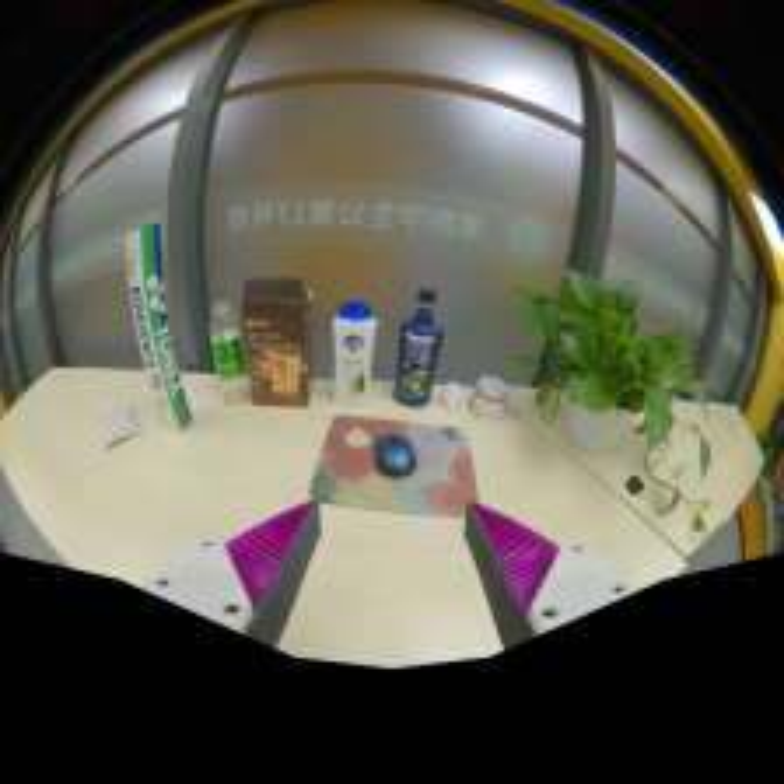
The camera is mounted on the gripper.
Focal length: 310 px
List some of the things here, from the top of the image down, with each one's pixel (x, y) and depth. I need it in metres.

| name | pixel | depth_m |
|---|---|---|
| shuttlecock tube | [148, 309] | 0.354 |
| brown box | [278, 313] | 0.482 |
| white bottle with blue cap | [355, 327] | 0.525 |
| green plastic bottle | [225, 330] | 0.495 |
| dark blue pump bottle | [418, 341] | 0.551 |
| green potted plant | [596, 355] | 0.462 |
| small white packet | [449, 397] | 0.635 |
| blue computer mouse | [393, 453] | 0.464 |
| colorful mouse pad | [442, 484] | 0.462 |

